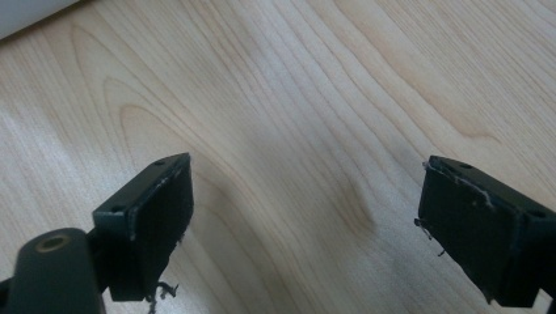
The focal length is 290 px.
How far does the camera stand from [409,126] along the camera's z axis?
132 mm

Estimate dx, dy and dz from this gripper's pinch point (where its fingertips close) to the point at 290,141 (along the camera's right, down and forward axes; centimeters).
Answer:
(-0.3, -1.3, 1.2)

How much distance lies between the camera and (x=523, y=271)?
64mm

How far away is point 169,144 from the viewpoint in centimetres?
11.9

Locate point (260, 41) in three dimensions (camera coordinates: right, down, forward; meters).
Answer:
(-0.008, -0.055, 0.135)

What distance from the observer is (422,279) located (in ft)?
0.38

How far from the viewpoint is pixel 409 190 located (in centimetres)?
12.5

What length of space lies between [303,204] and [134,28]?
110 millimetres

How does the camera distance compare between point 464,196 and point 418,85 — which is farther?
point 418,85

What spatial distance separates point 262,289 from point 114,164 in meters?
0.08

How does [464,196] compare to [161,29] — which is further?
[161,29]

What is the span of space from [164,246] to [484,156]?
0.464 ft

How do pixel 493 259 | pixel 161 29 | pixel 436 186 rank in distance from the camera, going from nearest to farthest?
1. pixel 493 259
2. pixel 436 186
3. pixel 161 29

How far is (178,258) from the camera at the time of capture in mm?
108

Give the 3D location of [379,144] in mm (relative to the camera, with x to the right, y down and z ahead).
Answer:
(46, -5, 128)

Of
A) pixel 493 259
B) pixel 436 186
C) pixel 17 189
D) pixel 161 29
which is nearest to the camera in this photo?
pixel 493 259

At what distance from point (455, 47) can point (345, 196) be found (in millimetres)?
100

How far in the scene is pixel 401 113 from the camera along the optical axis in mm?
133

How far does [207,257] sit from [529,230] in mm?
97

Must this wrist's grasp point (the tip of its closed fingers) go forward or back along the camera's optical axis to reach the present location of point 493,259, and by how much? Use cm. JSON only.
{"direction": "back", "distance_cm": 4.5}

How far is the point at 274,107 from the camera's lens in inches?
5.01

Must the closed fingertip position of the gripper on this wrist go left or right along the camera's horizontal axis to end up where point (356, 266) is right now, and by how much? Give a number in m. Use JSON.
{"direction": "right", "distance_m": 0.023}

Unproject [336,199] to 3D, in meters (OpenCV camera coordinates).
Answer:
(0.025, 0.018, 0.120)

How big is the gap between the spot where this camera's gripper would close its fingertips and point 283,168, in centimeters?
1.1

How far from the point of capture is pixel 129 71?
125 millimetres

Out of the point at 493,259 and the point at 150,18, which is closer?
the point at 493,259
